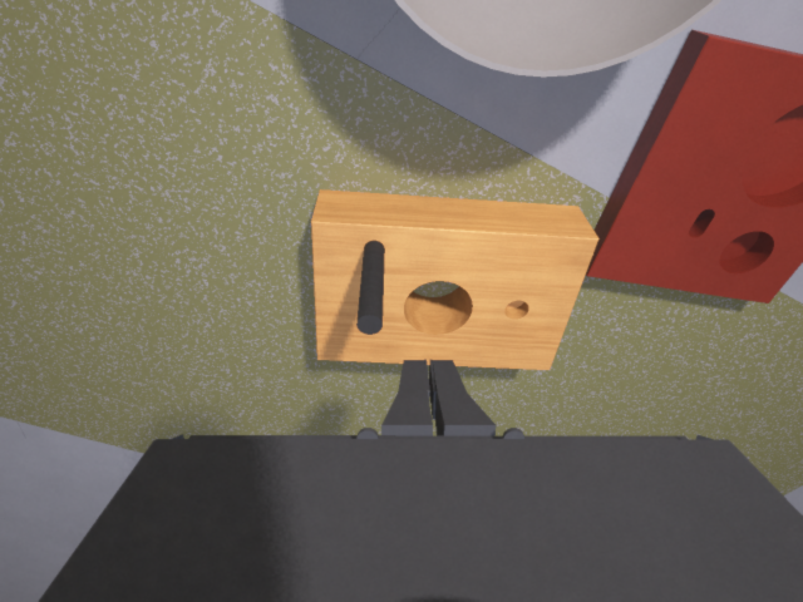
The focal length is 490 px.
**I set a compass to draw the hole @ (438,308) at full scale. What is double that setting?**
0.036 m

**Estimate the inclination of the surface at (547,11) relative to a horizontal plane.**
62°

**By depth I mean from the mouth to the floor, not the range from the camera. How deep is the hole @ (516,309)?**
0.009 m

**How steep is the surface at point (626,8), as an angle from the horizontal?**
69°

